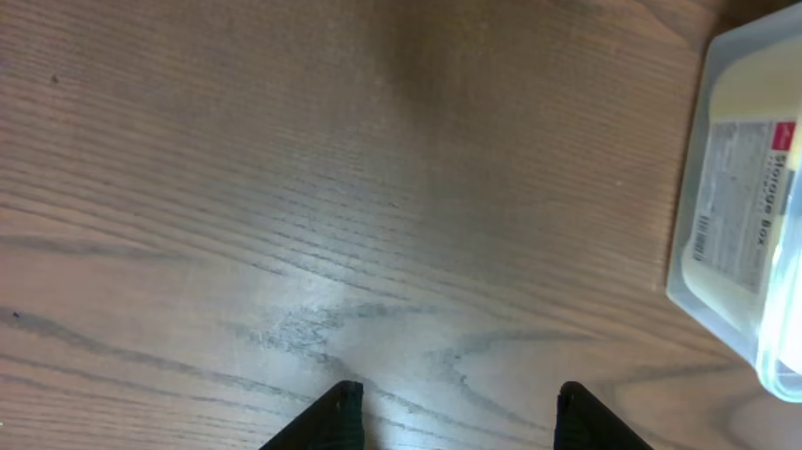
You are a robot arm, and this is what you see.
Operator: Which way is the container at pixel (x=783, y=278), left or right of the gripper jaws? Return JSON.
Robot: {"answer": "right"}
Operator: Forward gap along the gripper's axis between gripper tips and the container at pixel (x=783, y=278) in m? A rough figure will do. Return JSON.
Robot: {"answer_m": 0.10}
